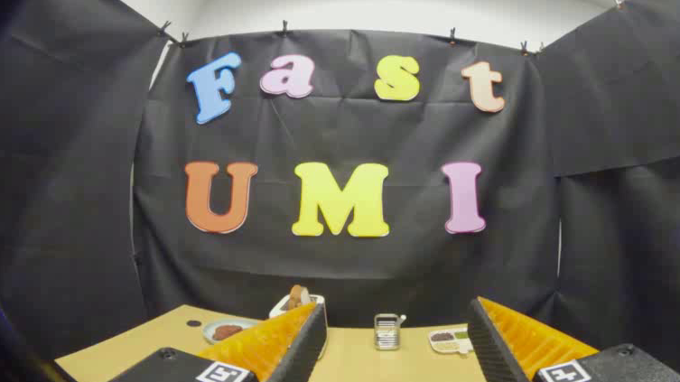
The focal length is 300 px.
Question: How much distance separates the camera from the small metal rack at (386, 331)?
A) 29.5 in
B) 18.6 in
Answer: A

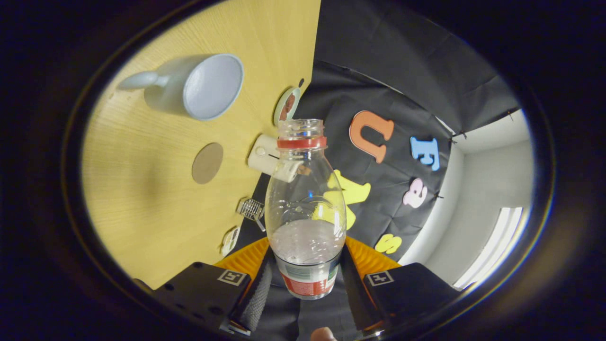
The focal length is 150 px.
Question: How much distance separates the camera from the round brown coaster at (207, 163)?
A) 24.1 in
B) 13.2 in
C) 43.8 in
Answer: B

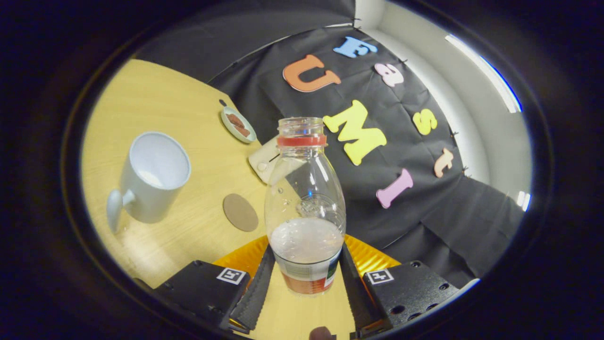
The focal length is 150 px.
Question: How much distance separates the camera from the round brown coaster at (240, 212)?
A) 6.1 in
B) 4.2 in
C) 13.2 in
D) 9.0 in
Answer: C

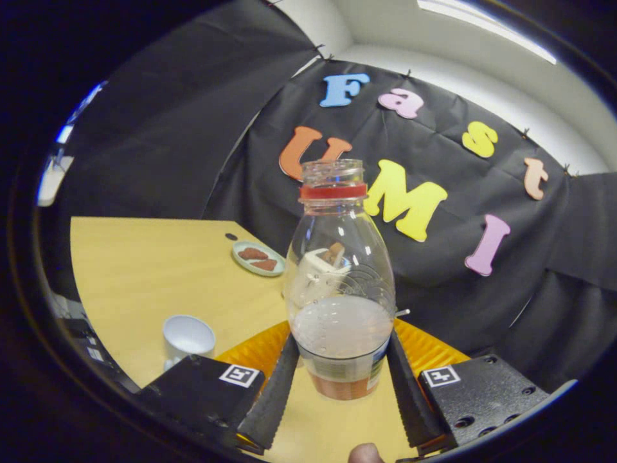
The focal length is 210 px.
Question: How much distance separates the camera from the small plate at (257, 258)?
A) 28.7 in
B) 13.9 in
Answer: A

